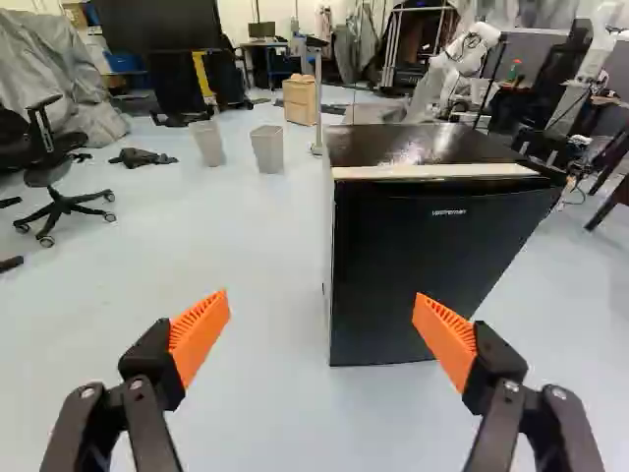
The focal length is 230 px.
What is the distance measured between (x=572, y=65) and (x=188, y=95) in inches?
180.79

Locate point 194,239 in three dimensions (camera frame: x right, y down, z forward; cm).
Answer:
(-85.8, -4.5, 153.9)

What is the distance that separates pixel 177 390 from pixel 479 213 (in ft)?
1.84

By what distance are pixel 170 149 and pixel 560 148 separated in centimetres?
372.5

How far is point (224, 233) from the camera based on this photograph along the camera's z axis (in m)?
1.58

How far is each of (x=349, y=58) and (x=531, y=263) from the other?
22.171 ft

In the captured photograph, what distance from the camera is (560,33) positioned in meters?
2.20

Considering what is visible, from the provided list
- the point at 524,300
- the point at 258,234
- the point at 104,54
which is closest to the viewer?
the point at 524,300

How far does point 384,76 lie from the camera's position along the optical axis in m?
4.71

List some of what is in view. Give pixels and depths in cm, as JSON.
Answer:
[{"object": "fridge", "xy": [423, 275], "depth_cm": 60.8}]

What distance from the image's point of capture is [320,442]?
29.08 inches

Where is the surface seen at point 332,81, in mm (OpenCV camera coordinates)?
(221, -4532, 6394)

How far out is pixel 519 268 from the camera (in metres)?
1.36

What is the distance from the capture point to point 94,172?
8.037 ft

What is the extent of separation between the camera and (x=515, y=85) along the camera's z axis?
2.13 metres

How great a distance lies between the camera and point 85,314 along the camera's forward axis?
3.650ft

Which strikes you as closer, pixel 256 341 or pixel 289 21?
pixel 256 341

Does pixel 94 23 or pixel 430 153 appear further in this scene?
pixel 94 23
